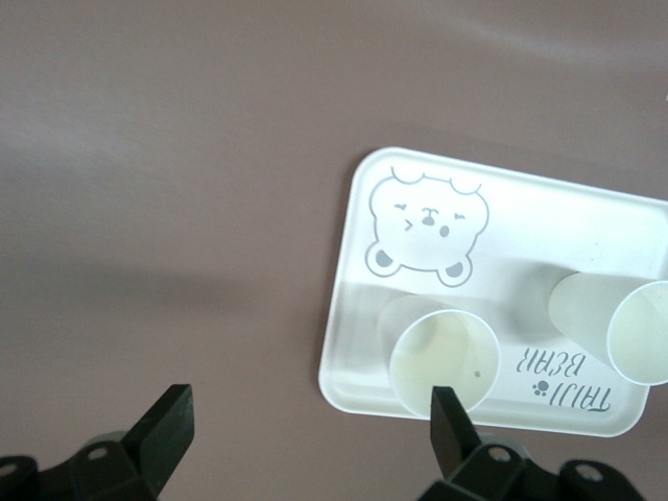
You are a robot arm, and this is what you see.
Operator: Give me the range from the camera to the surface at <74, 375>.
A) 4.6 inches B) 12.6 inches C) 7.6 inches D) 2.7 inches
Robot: B
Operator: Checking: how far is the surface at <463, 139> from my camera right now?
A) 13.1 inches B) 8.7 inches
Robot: A
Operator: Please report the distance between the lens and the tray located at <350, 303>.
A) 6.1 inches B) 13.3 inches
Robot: B
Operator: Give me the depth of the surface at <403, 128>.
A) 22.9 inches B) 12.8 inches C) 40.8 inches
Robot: B
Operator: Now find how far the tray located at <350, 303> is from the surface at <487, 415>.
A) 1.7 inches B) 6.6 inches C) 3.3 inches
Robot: B
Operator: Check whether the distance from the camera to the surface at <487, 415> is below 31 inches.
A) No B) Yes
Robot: B
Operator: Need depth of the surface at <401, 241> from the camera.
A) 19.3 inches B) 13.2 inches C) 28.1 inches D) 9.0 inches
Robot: B
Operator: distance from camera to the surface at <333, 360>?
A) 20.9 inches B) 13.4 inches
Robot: B
